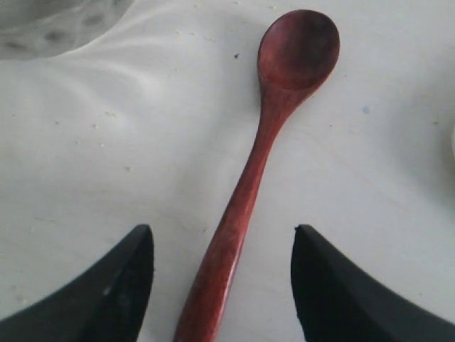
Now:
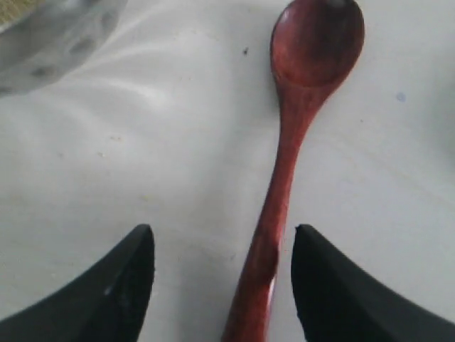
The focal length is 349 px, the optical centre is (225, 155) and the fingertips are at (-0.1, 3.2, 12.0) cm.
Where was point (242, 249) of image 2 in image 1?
[212, 225]
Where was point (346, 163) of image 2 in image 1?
[313, 159]
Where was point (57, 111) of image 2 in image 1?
[58, 83]
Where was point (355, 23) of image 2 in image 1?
[332, 41]
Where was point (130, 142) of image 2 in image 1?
[123, 120]
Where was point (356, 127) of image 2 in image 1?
[325, 130]
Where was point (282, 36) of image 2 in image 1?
[269, 44]
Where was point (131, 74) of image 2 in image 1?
[130, 61]
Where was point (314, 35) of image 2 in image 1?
[296, 45]
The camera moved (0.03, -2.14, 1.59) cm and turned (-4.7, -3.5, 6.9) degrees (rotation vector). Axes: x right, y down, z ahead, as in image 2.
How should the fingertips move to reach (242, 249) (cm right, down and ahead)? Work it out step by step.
Match in image 1: (212, 225)
Lens distortion: small
Without the rotation = (212, 225) rotated by (4.7, 3.5, -6.9) degrees = (240, 195)
Parallax in y = 195 - 249 = -54 px
Pixels from centre = 195 - 155 = 40 px
Depth = (focal length * move down - pixels from centre * move ahead) / parallax = (349 * (-2.14) - 40 * 1.59) / (-54) = (-746.86 - 63.6) / (-54) = -810.46 / (-54) = 15.0 cm
Right of the camera = (x - centre x) * depth / focal length = (242 - 225) * 15.0 / 349 = 0.7 cm
Down from the camera = (y - centre y) * depth / focal length = (249 - 155) * 15.0 / 349 = 4.0 cm
From the fingertips = (right, down, depth) - fingertips = (0.7, 4.0, 15.0) - (-0.1, 3.2, 12.0) = (0.8, 0.8, 3.0) cm
Between the fingers? no
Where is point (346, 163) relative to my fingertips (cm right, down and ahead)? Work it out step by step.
Match in image 1: (313, 159)
Lens distortion: small
Without the rotation = (313, 159) rotated by (4.7, 3.5, -6.9) degrees = (334, 118)
Parallax in y = 118 - 163 = -45 px
Pixels from centre = 118 - 155 = -37 px
Depth = (focal length * move down - pixels from centre * move ahead) / parallax = (349 * (-2.14) - (-37) * 1.59) / (-45) = (-746.86 - (-58.83)) / (-45) = -688.03 / (-45) = 15.3 cm
Right of the camera = (x - centre x) * depth / focal length = (346 - 225) * 15.3 / 349 = 5.3 cm
Down from the camera = (y - centre y) * depth / focal length = (163 - 155) * 15.3 / 349 = 0.4 cm
From the fingertips = (right, down, depth) - fingertips = (5.3, 0.4, 15.3) - (-0.1, 3.2, 12.0) = (5.4, -2.8, 3.3) cm
Between the fingers? no
